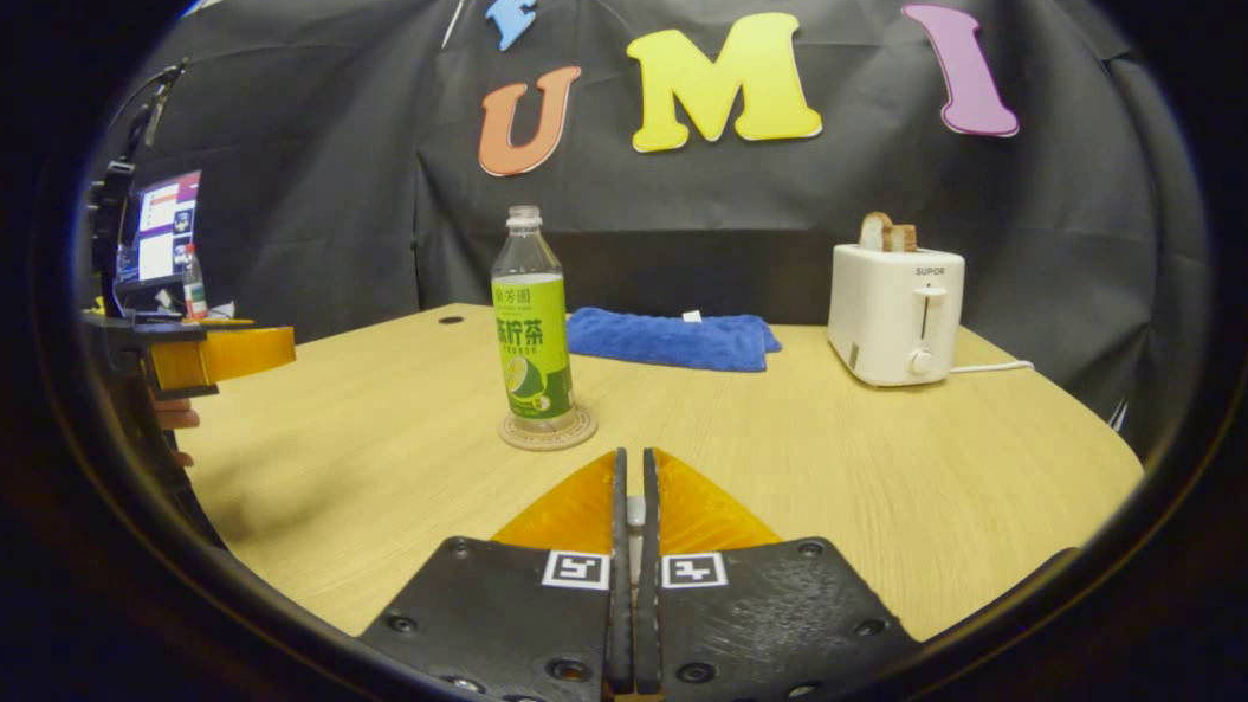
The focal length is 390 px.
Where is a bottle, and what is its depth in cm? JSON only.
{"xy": [524, 271], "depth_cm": 28.9}
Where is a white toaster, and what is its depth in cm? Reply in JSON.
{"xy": [898, 289], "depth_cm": 33.9}
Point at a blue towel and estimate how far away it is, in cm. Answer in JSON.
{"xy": [724, 342], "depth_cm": 54.8}
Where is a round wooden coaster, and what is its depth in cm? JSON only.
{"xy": [576, 431], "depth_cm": 31.9}
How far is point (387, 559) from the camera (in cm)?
14.3
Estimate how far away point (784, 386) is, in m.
0.401
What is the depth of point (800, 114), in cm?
55.1
